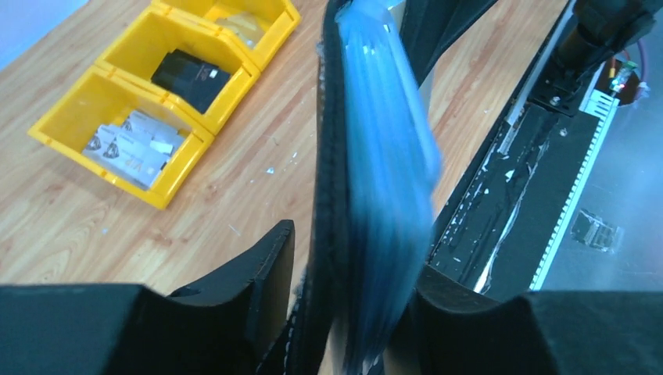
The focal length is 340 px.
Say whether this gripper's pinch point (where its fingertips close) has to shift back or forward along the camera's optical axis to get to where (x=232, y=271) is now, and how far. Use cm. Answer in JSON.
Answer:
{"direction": "back", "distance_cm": 5.6}

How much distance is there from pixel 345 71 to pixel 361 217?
37 mm

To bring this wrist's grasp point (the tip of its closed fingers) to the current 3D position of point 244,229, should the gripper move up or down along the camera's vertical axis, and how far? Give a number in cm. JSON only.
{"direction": "down", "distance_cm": 3.2}

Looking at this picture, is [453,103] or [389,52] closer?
[389,52]

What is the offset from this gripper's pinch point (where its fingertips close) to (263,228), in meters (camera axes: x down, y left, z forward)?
(0.031, 0.097, 0.294)

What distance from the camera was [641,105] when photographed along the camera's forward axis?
0.50 metres

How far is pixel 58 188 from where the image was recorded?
0.47 m

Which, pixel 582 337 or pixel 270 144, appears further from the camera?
pixel 270 144

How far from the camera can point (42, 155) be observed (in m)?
0.49

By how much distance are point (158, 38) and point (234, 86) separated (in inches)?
6.06

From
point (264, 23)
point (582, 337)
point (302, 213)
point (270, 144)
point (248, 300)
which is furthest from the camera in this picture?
point (264, 23)

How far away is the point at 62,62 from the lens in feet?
1.79

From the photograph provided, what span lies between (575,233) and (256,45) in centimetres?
50.5

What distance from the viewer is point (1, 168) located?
480mm

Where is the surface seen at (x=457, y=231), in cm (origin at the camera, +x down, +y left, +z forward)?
(5.3, -15.6, 43.8)

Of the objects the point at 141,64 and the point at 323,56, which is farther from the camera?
the point at 141,64

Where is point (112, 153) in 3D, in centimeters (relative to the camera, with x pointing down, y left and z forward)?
(-5.2, 31.3, 46.7)

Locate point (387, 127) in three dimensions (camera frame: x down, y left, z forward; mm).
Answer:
(-15, -12, 80)

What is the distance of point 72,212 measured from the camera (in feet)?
1.49

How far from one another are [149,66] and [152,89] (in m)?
0.12

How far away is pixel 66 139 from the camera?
44.6cm

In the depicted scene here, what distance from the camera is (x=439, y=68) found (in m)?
0.53

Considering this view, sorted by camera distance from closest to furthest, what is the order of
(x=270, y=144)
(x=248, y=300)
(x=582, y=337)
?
(x=582, y=337) < (x=248, y=300) < (x=270, y=144)

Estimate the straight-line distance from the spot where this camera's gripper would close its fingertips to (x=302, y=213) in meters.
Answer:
0.30

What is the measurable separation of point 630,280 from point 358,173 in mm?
499

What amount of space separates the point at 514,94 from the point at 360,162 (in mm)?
526

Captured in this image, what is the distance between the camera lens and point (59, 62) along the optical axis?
54.6cm
